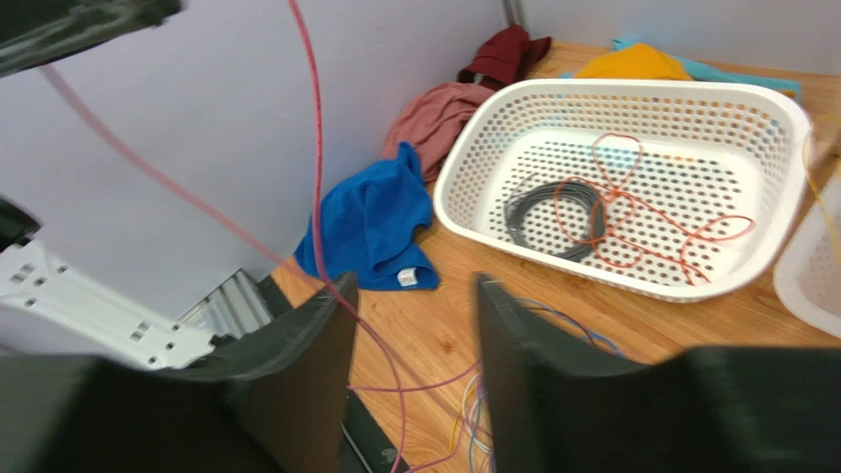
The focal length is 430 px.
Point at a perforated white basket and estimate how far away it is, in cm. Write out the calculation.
Pixel: (723, 132)
Edges: (461, 136), (795, 212)
Apparent span = sqrt((795 - 461)^2 + (212 - 136)^2) = 343 px
Actual span: about 35.7 cm
Distance from the camera = focal length * actual span / apparent span = 430 * 35.7 / 343 = 44.8 cm
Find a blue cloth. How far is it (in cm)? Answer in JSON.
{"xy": [378, 204], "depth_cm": 65.8}
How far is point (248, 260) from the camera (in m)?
0.752
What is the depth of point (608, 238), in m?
0.493
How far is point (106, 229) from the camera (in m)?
0.600
